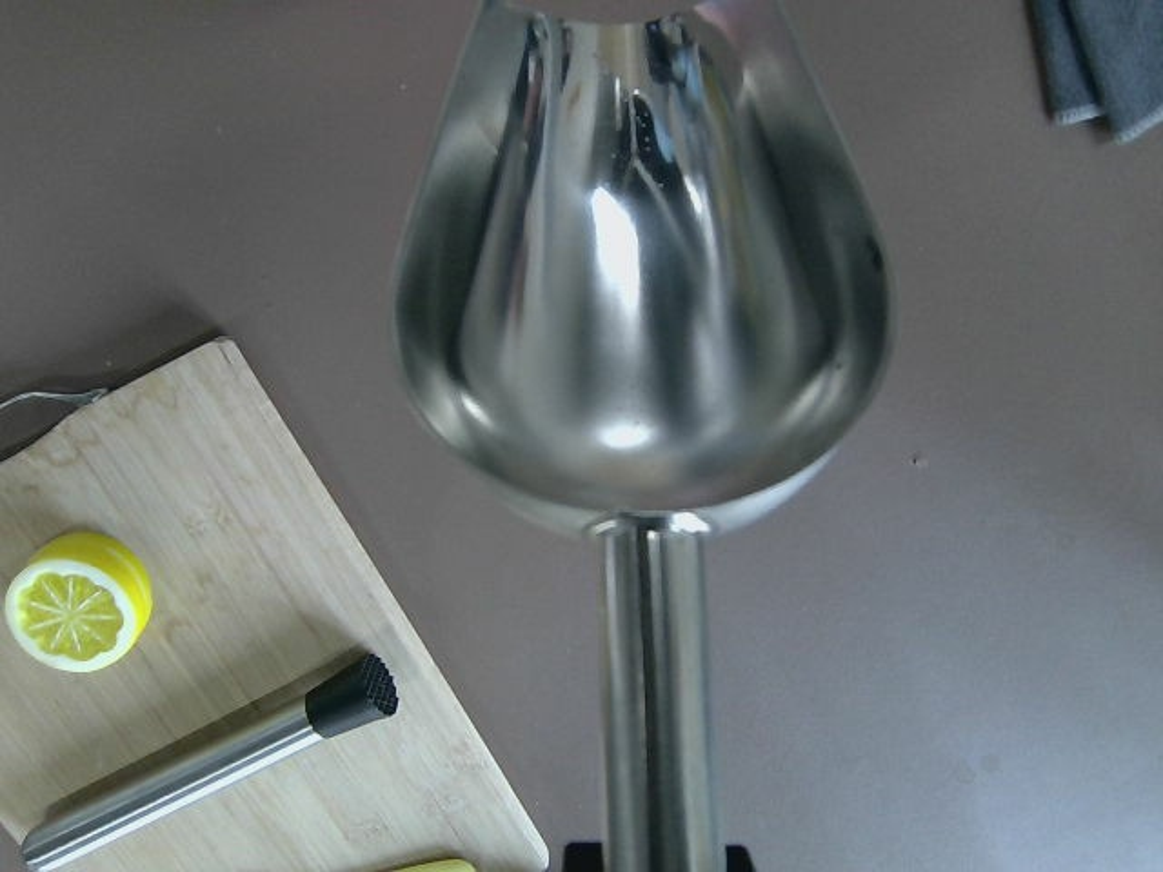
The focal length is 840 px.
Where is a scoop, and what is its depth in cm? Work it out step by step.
Location: (644, 286)
Edge pixels: (440, 436), (838, 436)
Span in the image = 838 - 440 = 398 px
True span ~ 6.1 cm
Depth = focal length * true span / span in the image = 840 * 6.1 / 398 = 12.9 cm
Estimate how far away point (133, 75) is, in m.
0.364
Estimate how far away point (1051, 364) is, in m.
0.419
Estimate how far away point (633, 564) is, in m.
0.110
